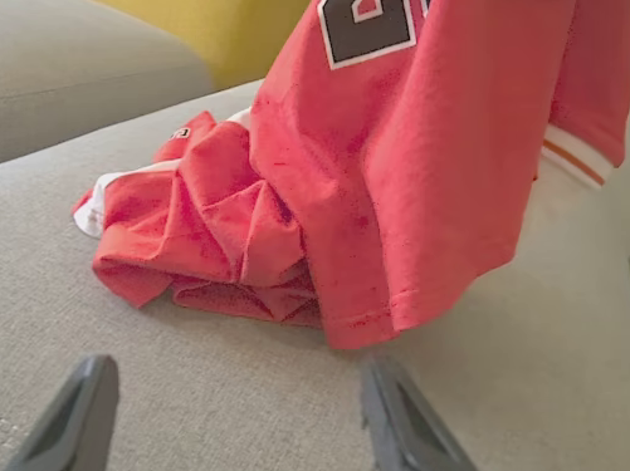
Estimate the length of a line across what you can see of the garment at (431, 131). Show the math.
Actual size ≈ 13.5 cm
Opposite edges: (307, 14), (522, 218)
Apparent size = √((522 − 307)² + (218 − 14)²) = 296 px
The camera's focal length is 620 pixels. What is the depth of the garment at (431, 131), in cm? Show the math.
Distance from the camera = focal length × actual size / apparent size = 620 × 13.5 / 296 = 28.3 cm
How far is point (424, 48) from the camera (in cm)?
25.3
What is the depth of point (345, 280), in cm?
30.8
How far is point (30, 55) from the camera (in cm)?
66.9
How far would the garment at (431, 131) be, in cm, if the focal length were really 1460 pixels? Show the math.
Distance from the camera = focal length × actual size / apparent size = 1460 × 13.5 / 296 = 66.6 cm
